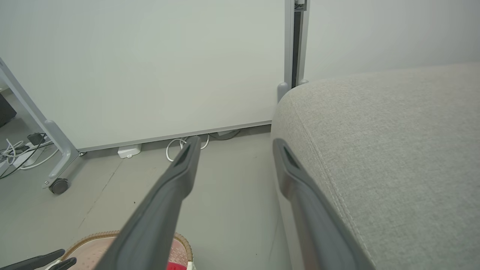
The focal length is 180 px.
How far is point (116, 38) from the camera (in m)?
0.565
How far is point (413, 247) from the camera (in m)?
0.139
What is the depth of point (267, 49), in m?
0.619
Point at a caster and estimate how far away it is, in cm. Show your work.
Position in the image: (59, 186)
Edge pixels: (53, 192), (66, 179)
Size in the image = sqrt((66 - 53)^2 + (192 - 179)^2) = 18 px
Real size ≈ 6.7 cm
Depth = focal length * real size / size in the image = 180 * 6.7 / 18 = 67.0 cm
